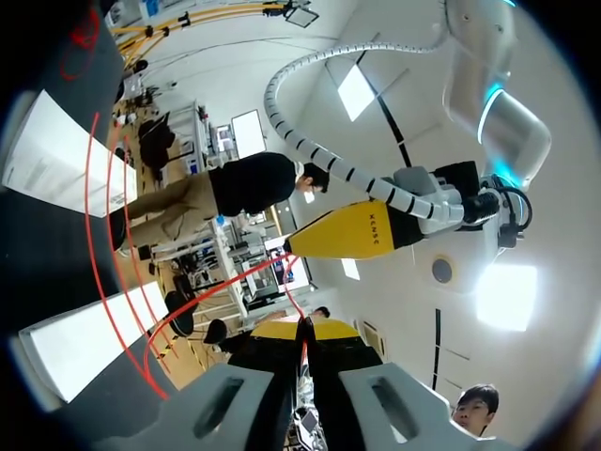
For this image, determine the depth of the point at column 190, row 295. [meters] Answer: About 1.95 meters.
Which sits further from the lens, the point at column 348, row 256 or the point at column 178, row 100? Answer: Farther: the point at column 178, row 100
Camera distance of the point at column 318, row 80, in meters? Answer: About 2.68 meters from the camera.
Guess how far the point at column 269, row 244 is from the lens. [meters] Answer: That's 2.19 meters.
